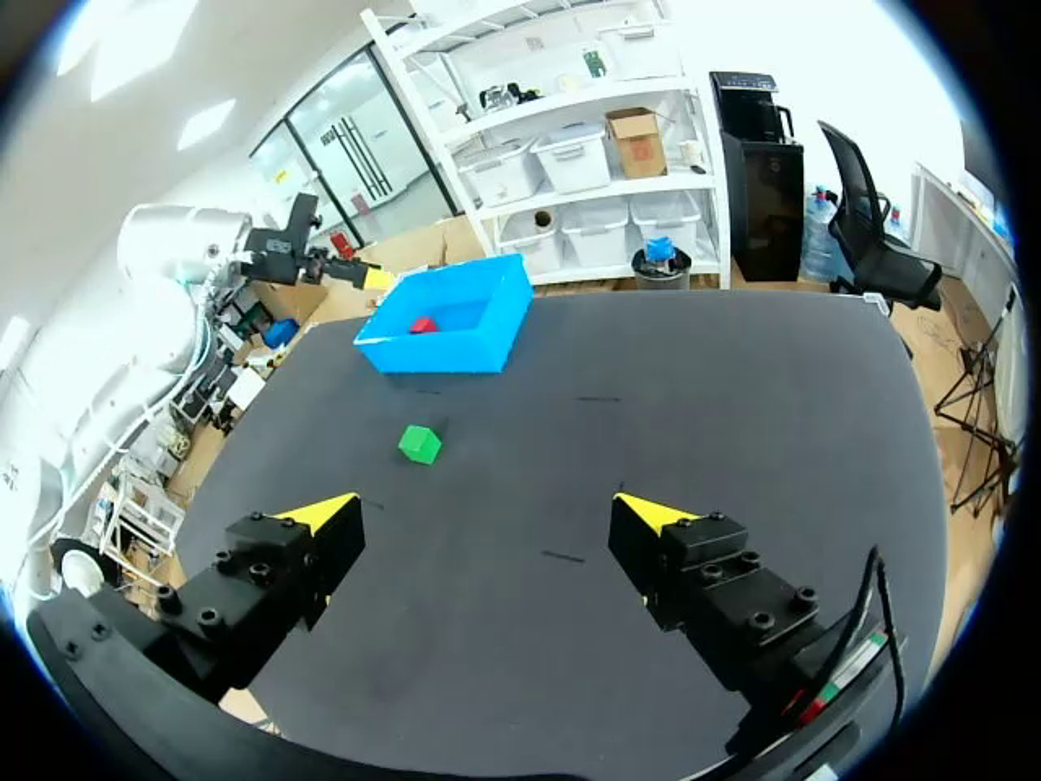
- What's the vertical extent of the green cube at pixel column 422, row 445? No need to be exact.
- Approximately 3 centimeters.
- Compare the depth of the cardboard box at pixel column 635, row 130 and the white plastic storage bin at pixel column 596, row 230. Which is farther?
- The white plastic storage bin.
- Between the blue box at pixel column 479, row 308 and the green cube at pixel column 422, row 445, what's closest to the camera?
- The green cube.
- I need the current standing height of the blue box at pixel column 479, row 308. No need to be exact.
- Approximately 7 centimeters.
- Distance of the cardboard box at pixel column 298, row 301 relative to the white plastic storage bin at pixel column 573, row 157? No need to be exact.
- Approximately 309 centimeters.
